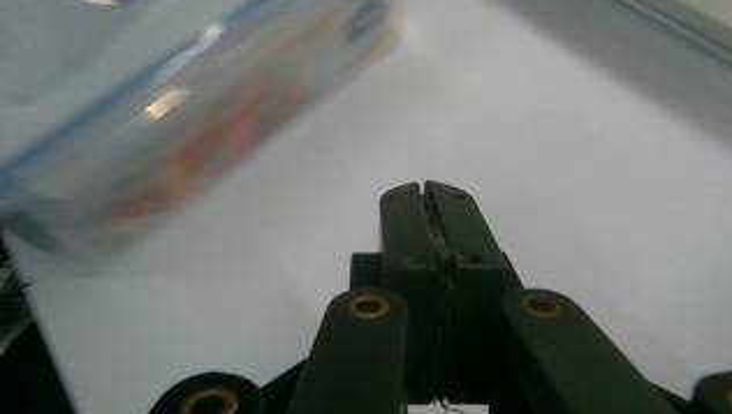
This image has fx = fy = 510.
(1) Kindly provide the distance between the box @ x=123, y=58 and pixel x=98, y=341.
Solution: About 3.9 inches.
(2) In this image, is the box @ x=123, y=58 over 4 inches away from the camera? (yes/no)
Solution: Yes.
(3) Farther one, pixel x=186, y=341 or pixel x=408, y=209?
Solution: Pixel x=186, y=341.
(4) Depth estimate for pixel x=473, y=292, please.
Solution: About 3.1 inches.
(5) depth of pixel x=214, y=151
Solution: About 8.2 inches.
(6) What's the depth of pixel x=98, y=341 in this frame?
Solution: About 7.2 inches.
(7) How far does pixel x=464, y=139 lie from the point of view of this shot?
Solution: About 8.5 inches.
